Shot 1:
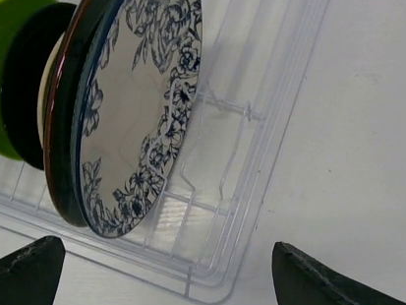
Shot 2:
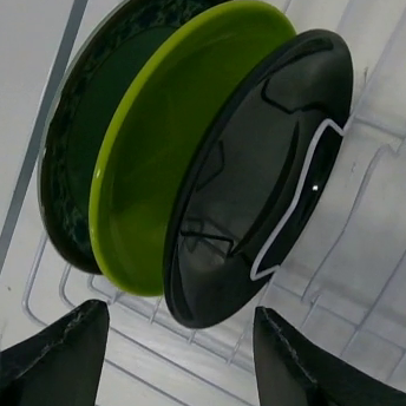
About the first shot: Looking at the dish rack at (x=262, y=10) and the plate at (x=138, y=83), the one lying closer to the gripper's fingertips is the plate.
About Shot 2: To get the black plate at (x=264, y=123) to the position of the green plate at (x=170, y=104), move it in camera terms 39 mm left, 8 mm up and 1 mm forward.
